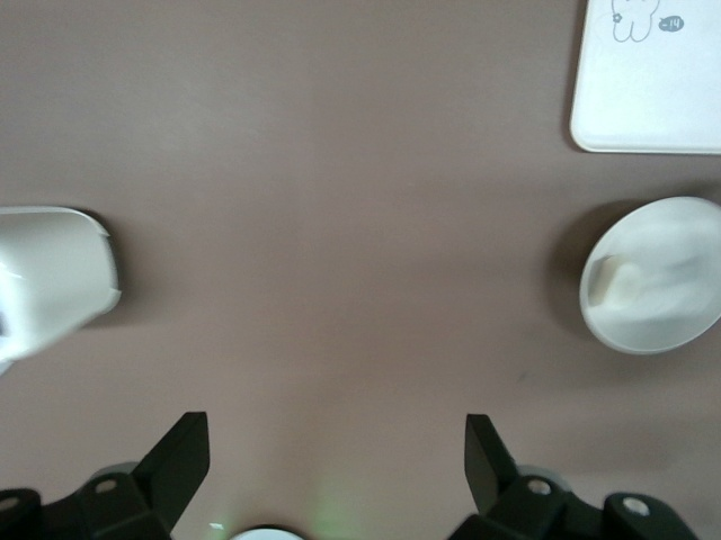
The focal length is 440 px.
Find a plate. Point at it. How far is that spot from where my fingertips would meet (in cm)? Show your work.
Where the fingertips would meet: at (336, 439), depth ≈ 16.4 cm
Plate: at (665, 305), depth ≈ 57.9 cm
Forward = object depth - fingertip depth = 57.9 - 16.4 = 41.5 cm
Right of the fingertips ≈ 41.4 cm
Down from the fingertips ≈ -2.1 cm
Straight-line distance = √(forward² + right² + down²) = √(41.5² + 41.4² + (-2.1)²) = 58.7 cm
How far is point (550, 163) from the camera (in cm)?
52.9
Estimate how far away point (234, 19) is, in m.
0.478
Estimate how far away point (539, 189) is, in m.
0.538
